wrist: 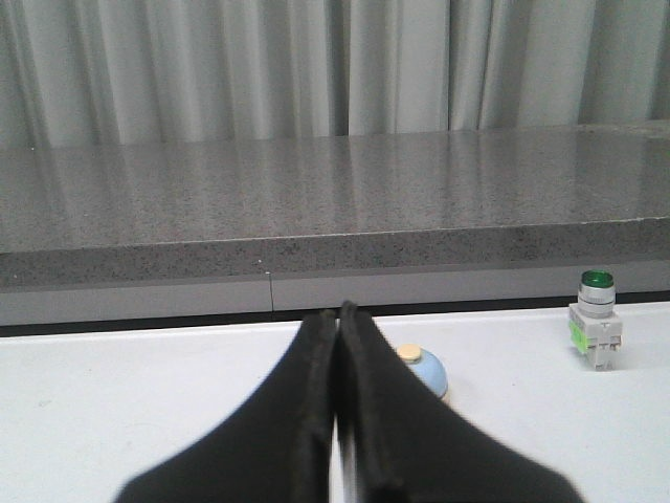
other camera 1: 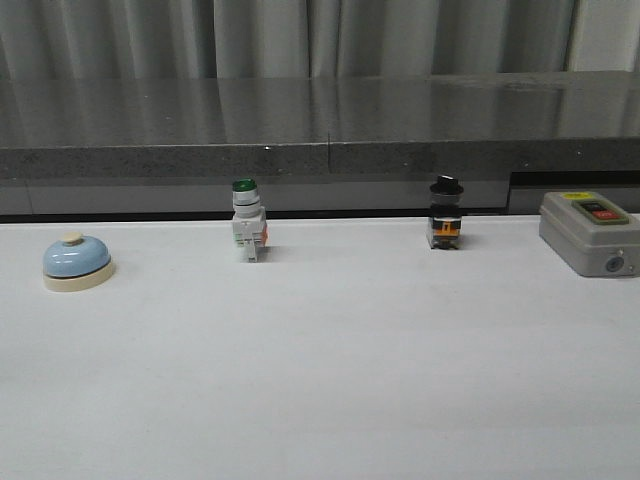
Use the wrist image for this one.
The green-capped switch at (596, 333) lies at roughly 42.9cm from the camera.
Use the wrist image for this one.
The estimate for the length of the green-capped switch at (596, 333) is 8.4cm.
